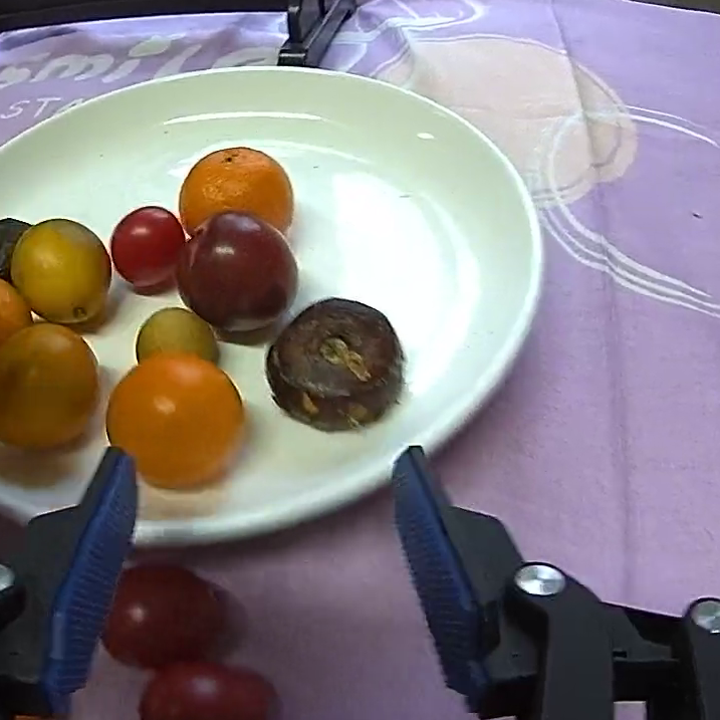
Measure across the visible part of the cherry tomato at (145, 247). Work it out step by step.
True span ≈ 3.1 cm
Edge pixels: (133, 286), (159, 207)
Span in pixels = √((159 − 133)² + (286 − 207)²) = 83 px
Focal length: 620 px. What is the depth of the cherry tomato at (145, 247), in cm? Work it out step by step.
Depth = focal length × true span / span in pixels = 620 × 3.1 / 83 = 23.2 cm
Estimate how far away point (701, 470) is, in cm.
15.9
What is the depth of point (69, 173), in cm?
29.9
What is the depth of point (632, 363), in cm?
19.2
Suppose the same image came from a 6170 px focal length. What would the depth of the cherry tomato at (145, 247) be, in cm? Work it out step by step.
Depth = focal length × true span / span in pixels = 6170 × 3.1 / 83 = 230.4 cm
